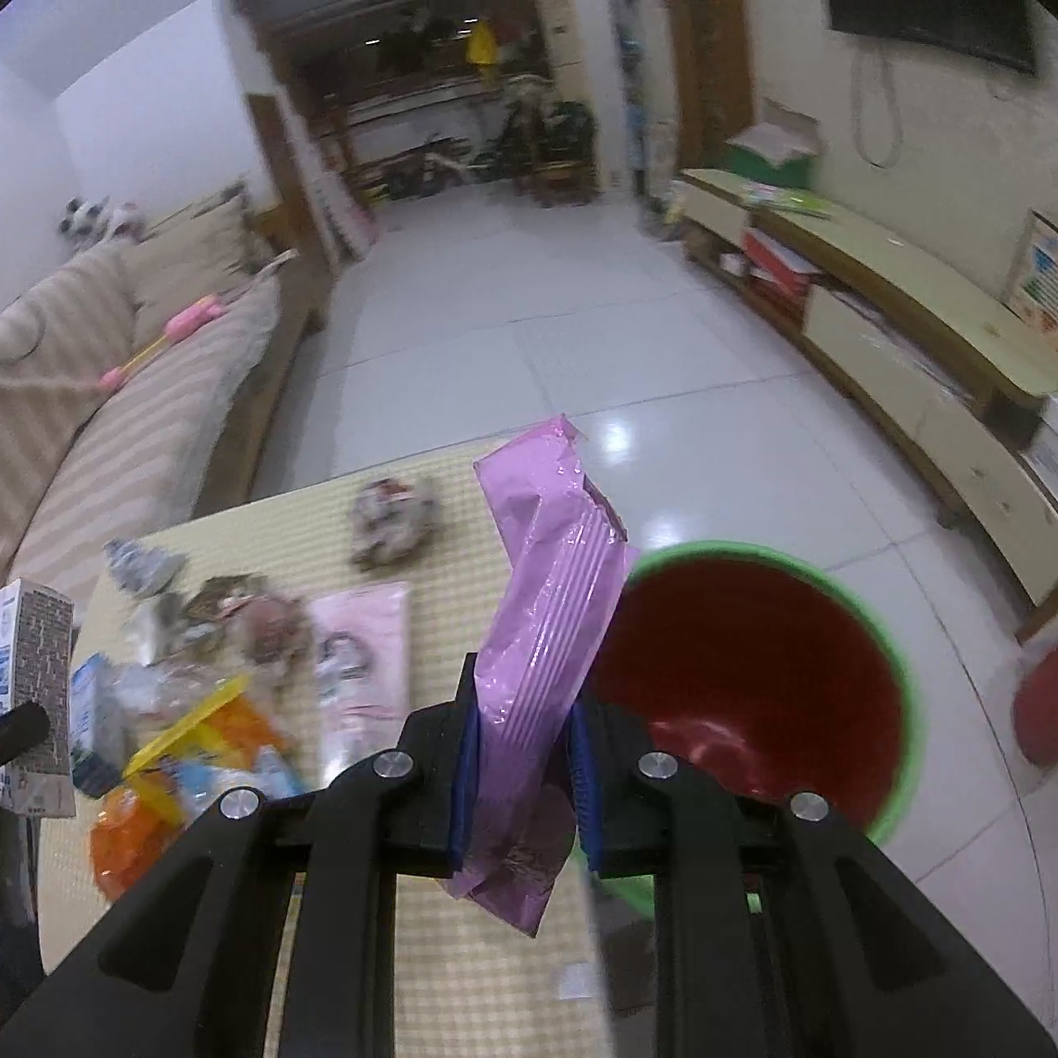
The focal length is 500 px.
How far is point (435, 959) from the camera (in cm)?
21.3
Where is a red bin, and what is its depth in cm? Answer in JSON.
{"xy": [753, 692], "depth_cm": 38.0}
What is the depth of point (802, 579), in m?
0.314
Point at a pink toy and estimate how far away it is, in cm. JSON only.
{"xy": [159, 343], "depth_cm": 111.2}
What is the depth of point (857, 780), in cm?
25.4
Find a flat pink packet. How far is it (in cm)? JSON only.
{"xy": [362, 652], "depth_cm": 30.2}
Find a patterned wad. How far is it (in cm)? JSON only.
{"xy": [395, 513], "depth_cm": 36.9}
